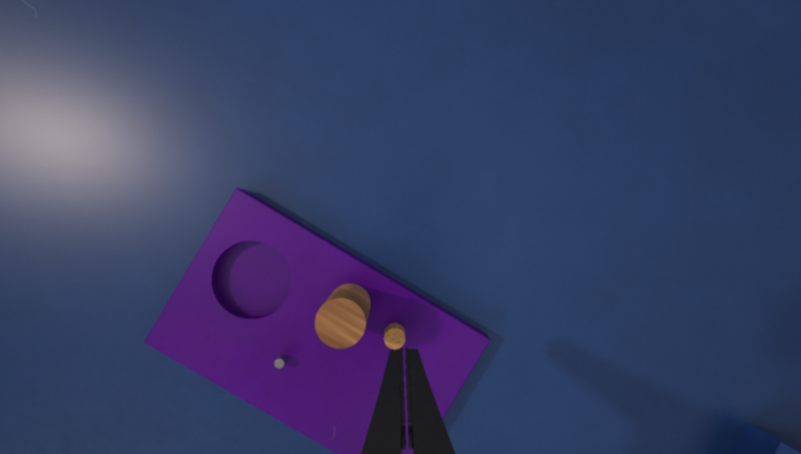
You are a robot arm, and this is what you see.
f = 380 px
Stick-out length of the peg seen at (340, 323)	4 cm
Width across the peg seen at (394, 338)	1 cm
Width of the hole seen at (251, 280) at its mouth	4 cm
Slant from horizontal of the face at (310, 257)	0°
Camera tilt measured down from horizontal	88°
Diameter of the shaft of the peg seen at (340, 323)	2 cm
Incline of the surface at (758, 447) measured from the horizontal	90°
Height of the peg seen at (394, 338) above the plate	1 cm
